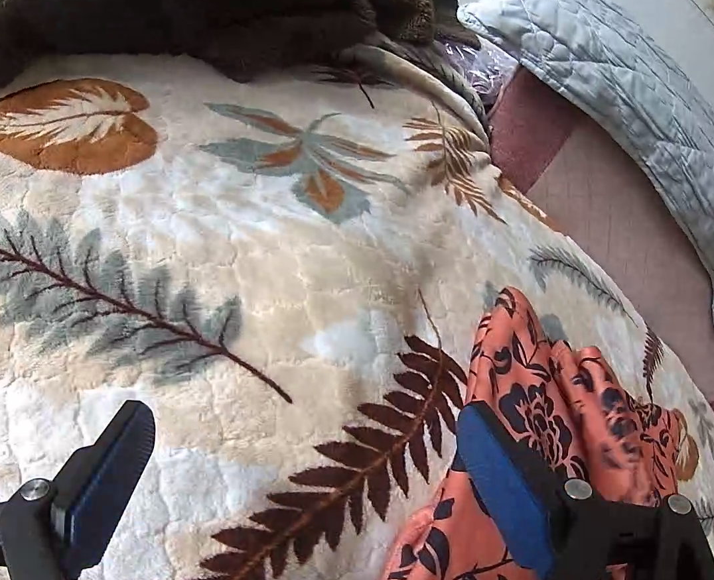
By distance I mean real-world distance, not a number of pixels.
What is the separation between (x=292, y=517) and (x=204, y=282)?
0.387 ft

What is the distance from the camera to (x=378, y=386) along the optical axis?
0.664 feet

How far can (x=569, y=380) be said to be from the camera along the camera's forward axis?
0.250m

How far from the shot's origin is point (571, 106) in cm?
46.6

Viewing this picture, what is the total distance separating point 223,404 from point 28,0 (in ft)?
0.999

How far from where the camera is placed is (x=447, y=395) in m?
0.237

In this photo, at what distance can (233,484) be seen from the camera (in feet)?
0.474

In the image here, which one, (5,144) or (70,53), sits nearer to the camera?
(5,144)

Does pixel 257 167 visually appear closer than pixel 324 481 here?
No

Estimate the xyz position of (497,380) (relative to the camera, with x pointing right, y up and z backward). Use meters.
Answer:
(0.085, -0.054, -0.231)

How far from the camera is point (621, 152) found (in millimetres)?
459

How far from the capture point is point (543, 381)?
24.4 centimetres

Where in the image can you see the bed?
(185, 262)

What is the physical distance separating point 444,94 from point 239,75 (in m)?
0.263

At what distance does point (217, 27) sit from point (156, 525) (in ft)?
1.247

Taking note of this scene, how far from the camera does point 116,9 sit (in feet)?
0.726

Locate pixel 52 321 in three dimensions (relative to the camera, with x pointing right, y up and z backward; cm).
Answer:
(-13.1, -1.4, -14.0)

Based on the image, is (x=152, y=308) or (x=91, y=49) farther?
(x=91, y=49)
